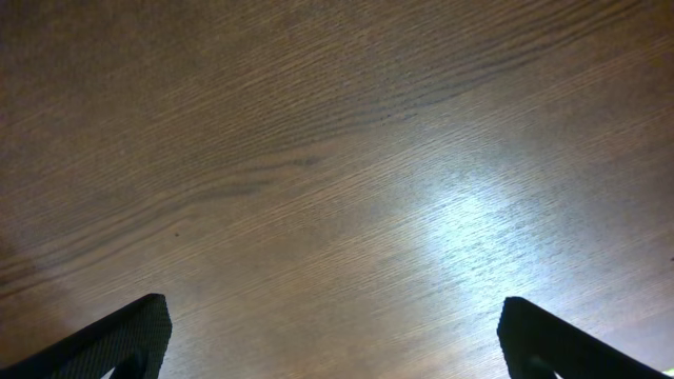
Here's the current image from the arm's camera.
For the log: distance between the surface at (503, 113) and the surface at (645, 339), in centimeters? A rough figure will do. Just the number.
30
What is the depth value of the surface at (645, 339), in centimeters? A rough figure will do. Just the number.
34
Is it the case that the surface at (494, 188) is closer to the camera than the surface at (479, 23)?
No
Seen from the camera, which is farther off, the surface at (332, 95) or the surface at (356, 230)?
surface at (356, 230)
